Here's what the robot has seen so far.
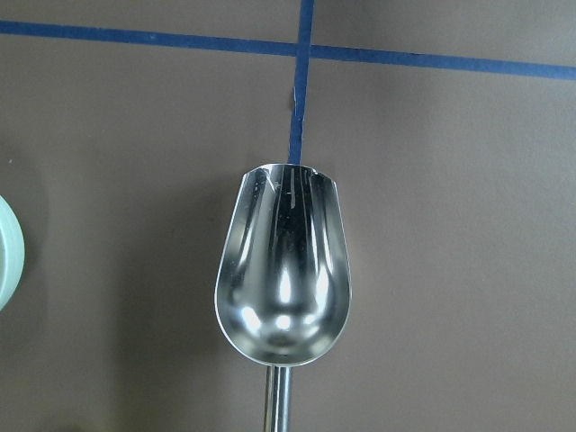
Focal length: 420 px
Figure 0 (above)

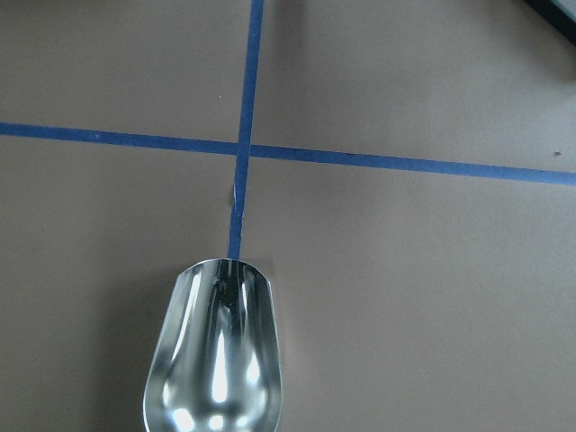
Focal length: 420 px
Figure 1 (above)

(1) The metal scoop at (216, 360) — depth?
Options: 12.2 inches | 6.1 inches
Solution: 12.2 inches
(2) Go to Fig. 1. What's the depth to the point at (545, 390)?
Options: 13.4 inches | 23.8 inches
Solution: 13.4 inches
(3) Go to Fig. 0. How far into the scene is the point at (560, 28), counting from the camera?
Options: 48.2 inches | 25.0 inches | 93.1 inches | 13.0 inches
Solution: 13.0 inches
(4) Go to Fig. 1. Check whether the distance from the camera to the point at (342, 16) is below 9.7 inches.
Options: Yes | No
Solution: No
